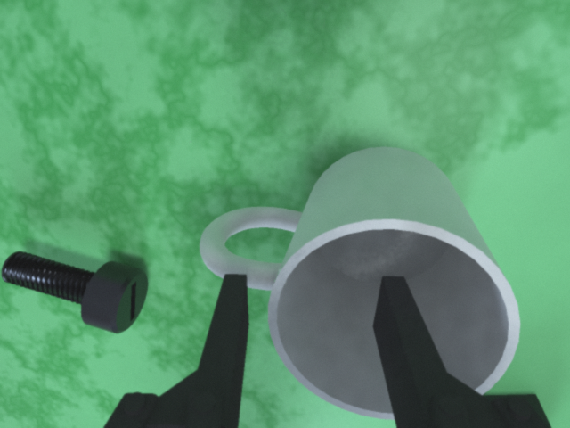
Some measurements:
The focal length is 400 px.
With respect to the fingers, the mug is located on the right.
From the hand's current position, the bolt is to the left.
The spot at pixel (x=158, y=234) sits 0.13 m from the gripper's fingertips.
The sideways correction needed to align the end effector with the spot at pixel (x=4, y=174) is 0.18 m to the left.
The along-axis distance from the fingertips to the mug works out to 0.07 m.
